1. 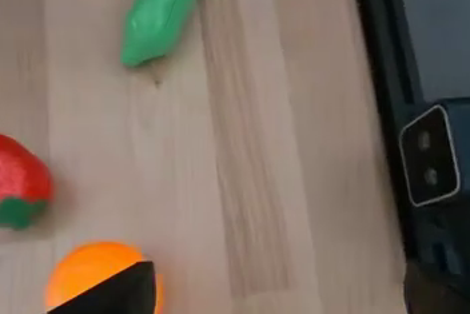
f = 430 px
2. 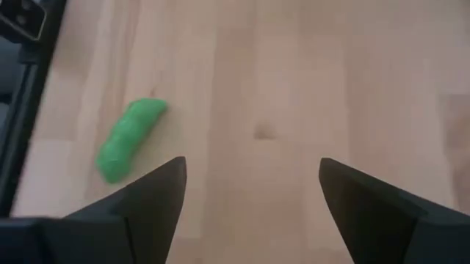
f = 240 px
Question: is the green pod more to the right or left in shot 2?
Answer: left

